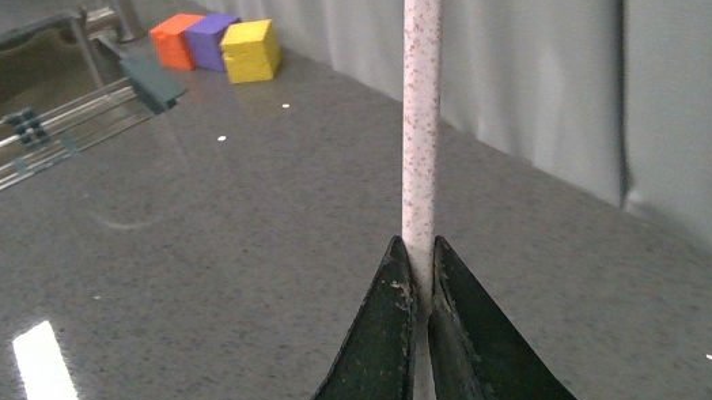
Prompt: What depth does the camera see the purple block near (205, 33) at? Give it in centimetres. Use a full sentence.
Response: Seen from the camera, the purple block near (205, 33) lies at a depth of 76.4cm.

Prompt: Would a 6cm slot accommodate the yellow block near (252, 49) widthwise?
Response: no

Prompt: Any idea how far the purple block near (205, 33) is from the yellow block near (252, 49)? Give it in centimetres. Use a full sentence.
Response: The real-world distance between the purple block near (205, 33) and the yellow block near (252, 49) is approximately 8.9cm.

